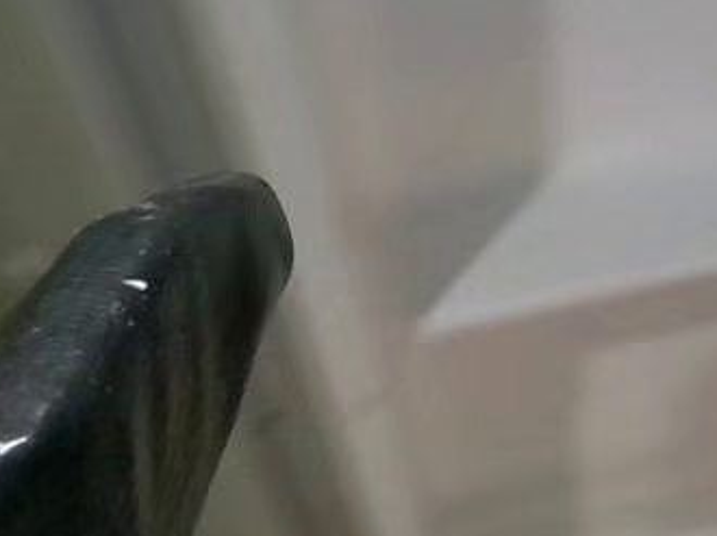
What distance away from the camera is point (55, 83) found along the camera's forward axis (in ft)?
1.02

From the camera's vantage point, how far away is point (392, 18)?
28.4cm

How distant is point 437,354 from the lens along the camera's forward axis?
329 mm

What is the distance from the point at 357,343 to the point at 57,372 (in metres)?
0.25

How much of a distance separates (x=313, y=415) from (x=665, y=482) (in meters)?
0.30

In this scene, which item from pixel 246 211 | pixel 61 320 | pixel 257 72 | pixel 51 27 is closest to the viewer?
pixel 61 320

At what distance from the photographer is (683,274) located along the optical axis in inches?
12.62

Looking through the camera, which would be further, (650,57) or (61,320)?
(650,57)

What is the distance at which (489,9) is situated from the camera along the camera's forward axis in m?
0.29

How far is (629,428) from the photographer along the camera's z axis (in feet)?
1.53

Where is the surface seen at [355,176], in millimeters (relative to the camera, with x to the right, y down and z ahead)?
(-1, -33, 319)

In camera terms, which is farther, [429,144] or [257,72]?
[429,144]

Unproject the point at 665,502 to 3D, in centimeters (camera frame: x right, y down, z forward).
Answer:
(18.3, 14.0, 51.8)

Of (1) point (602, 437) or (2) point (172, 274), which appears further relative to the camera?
(1) point (602, 437)

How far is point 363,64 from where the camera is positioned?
29.2cm

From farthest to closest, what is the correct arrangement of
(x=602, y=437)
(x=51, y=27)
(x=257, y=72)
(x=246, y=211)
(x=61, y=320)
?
(x=602, y=437) > (x=51, y=27) > (x=257, y=72) > (x=246, y=211) > (x=61, y=320)

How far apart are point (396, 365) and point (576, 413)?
0.16 meters

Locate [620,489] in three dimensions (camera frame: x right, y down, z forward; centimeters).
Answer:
(15.1, 12.8, 50.3)

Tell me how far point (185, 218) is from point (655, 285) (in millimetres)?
272

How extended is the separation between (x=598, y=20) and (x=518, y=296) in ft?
0.35

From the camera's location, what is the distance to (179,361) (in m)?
0.08

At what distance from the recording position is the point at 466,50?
0.973 feet
